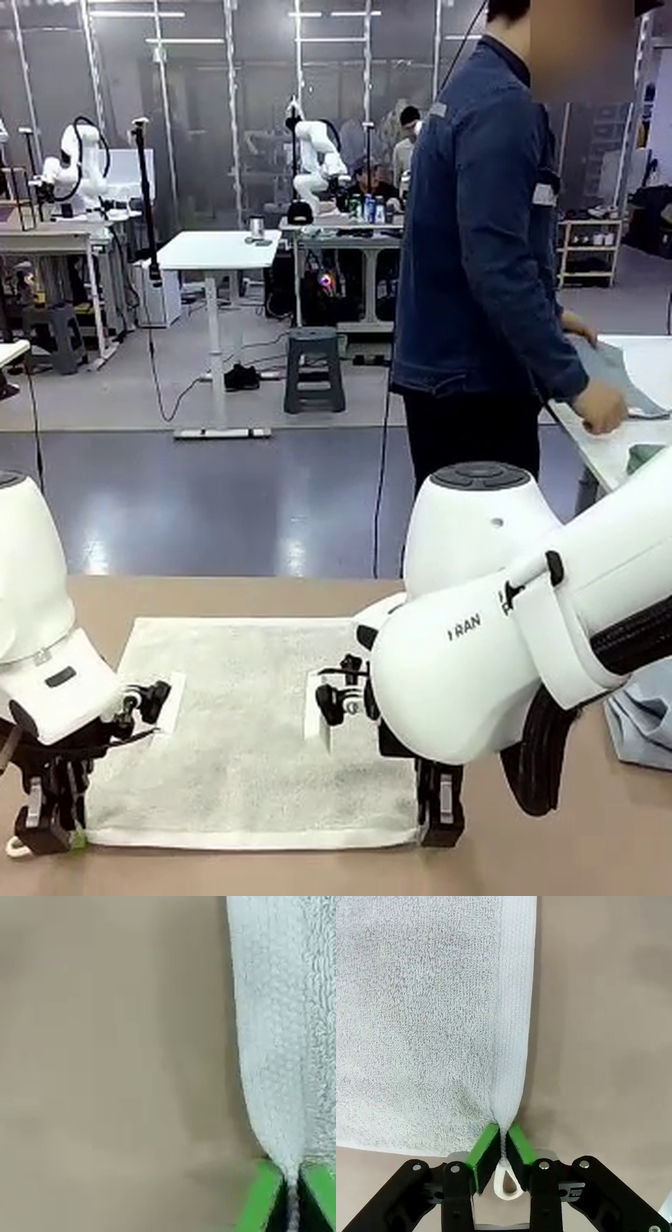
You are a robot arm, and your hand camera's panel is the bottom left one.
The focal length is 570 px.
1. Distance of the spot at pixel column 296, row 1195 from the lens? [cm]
14.5
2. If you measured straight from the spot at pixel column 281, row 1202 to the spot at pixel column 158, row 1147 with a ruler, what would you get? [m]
0.038
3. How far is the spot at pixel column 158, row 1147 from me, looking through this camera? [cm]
15.6
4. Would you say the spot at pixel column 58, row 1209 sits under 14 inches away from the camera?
Yes.
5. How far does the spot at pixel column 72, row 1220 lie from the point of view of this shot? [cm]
17.2
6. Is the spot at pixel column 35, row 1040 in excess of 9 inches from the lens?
No.
